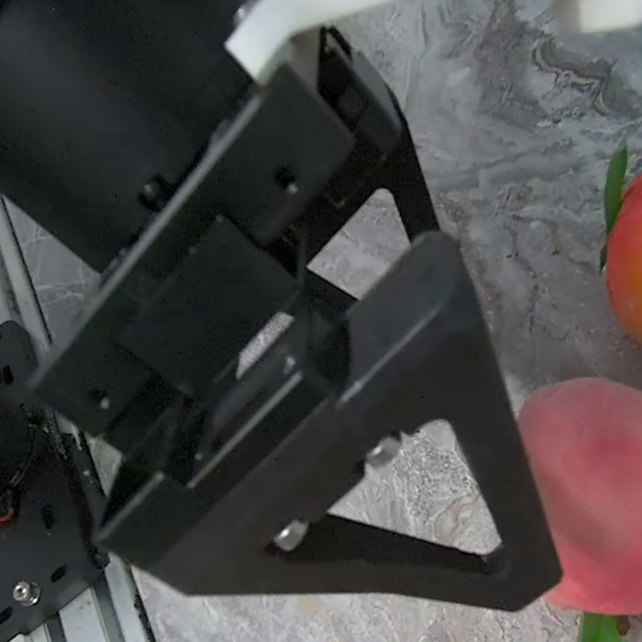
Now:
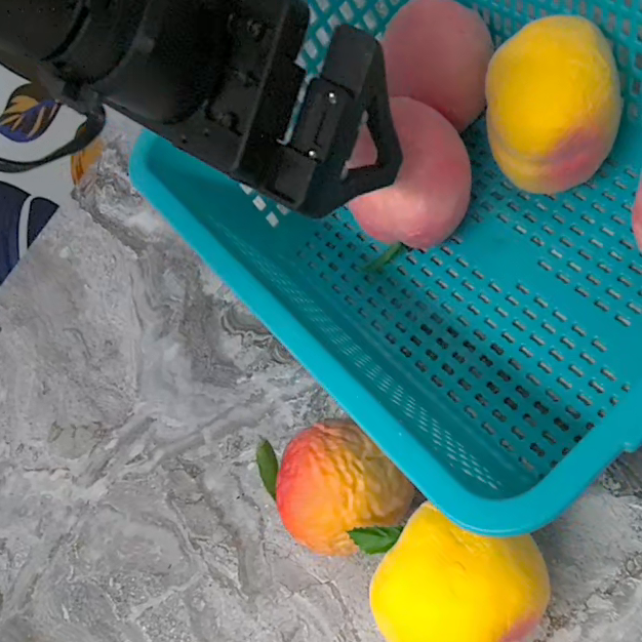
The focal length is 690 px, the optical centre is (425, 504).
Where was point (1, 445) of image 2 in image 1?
hidden
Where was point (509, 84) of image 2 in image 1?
out of view
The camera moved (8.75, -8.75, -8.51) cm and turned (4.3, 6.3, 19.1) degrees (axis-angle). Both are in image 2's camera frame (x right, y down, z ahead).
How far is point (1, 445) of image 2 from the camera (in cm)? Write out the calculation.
In image 1: hidden, so can't triangulate
Depth: about 53.5 cm
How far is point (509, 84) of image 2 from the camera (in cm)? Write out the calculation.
In image 1: out of view, so can't triangulate
Depth: about 37.0 cm
